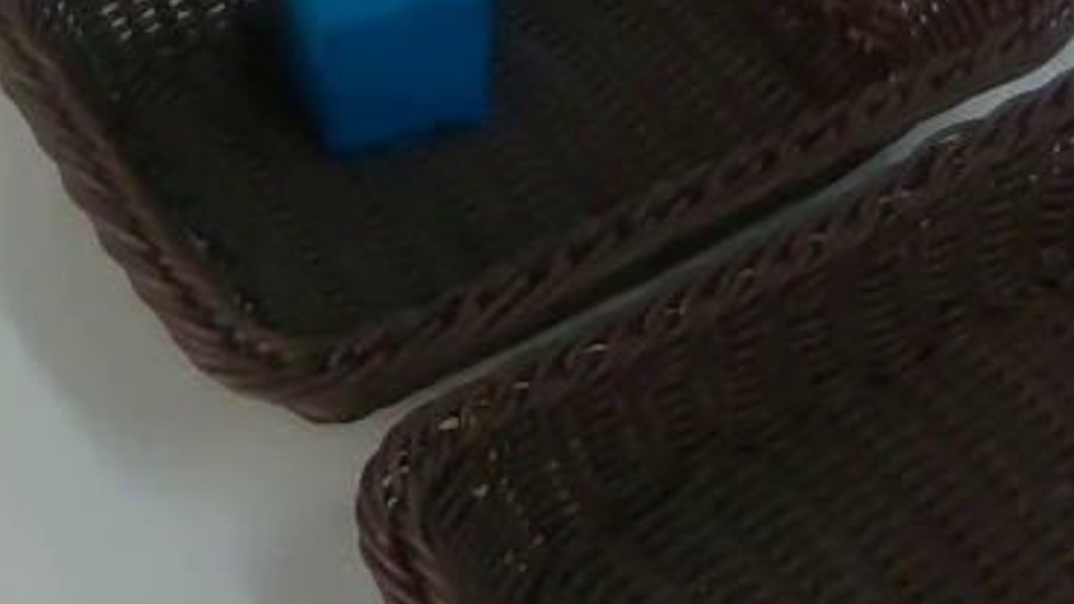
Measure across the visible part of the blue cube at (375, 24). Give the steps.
Actual span ≈ 6.1 cm
Edges: (288, 43), (490, 0)
Span in pixels = √((490 − 288)² + (43 − 0)²) = 207 px
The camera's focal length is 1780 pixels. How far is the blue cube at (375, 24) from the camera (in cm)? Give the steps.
Distance from the camera = focal length × actual span / span in pixels = 1780 × 6.1 / 207 = 52.5 cm
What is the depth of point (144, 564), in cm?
48.4
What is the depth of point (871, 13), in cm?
56.7
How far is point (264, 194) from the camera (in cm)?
53.4
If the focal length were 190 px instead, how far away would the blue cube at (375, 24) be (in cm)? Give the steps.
Distance from the camera = focal length × actual span / span in pixels = 190 × 6.1 / 207 = 5.6 cm
